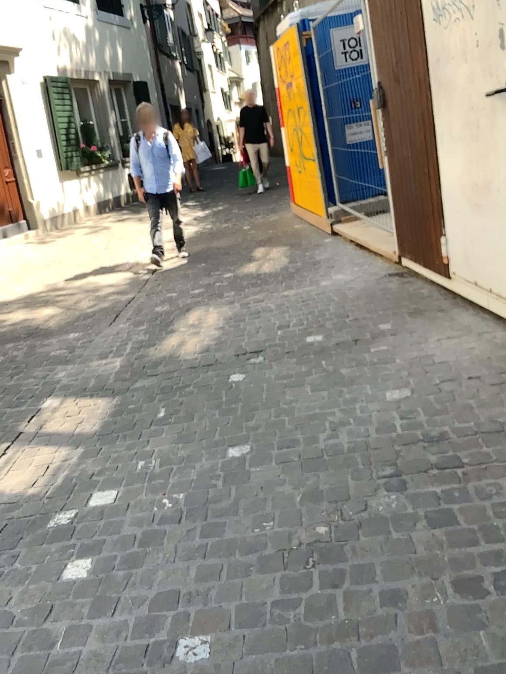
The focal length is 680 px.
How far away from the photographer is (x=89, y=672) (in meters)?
1.83

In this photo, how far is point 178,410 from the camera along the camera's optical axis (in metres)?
3.44

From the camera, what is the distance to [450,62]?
3.50m

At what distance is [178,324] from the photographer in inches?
193

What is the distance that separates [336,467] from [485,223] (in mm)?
1678

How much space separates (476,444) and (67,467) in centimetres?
174

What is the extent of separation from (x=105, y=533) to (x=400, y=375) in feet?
5.30

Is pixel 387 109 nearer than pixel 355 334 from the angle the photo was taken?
No

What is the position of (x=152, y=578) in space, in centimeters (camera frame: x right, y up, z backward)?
(-32, -76, -217)

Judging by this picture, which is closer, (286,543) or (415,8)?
(286,543)

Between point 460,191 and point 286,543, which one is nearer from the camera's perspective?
point 286,543

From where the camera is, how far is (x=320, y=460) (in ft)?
8.80

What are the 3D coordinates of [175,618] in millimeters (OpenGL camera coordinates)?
(-224, -814, -1978)

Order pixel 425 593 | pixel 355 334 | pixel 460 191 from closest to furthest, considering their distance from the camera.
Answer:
pixel 425 593 → pixel 460 191 → pixel 355 334

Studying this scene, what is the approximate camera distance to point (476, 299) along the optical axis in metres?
3.91

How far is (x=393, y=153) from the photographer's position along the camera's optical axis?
4.56 metres

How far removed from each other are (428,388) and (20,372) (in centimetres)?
270

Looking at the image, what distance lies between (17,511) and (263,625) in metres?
1.29

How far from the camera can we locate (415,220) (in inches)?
180

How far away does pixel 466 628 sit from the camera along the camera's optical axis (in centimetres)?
175

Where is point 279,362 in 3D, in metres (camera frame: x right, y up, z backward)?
(0.15, -0.14, -3.80)

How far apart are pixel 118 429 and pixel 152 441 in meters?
0.30

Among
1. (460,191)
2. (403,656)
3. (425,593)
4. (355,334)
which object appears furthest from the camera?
(355,334)
